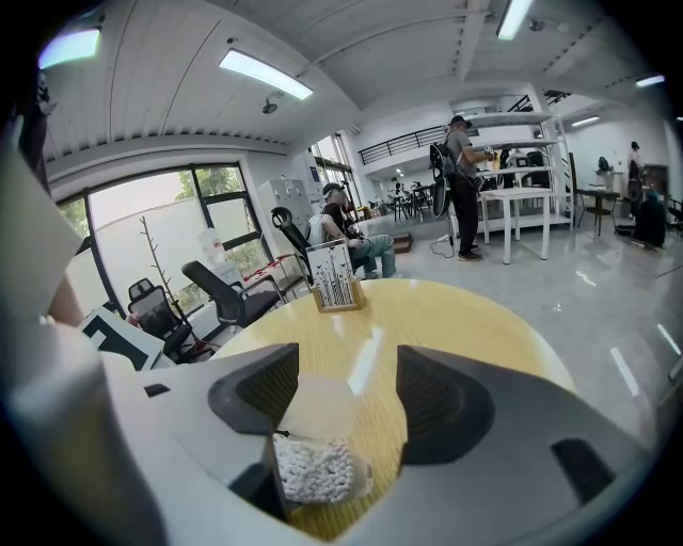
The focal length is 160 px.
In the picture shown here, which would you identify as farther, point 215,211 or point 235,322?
point 215,211

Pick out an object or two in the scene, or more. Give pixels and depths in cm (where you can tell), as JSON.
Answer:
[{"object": "swabs", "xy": [314, 471]}, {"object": "lid", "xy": [318, 408], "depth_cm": 15.5}]

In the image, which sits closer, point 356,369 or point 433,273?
point 356,369

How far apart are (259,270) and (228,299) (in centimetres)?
177.4

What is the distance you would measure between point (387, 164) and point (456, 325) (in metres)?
5.27

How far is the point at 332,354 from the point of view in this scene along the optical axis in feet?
0.76

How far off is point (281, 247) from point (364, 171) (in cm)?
362.2

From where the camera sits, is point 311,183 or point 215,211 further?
point 311,183

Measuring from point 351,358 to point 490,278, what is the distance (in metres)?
1.73

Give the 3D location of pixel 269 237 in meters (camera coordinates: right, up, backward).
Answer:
(-1.520, 0.617, -2.921)

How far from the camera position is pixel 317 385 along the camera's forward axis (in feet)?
0.61

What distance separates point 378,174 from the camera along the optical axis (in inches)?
179.35

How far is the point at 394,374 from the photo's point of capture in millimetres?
174

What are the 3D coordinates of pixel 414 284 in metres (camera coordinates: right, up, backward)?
(0.150, -0.034, -0.345)

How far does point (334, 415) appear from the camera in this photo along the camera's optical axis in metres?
0.14

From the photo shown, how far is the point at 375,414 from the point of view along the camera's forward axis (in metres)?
0.14

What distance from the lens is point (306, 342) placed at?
0.27 m

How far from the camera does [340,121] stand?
2.49m
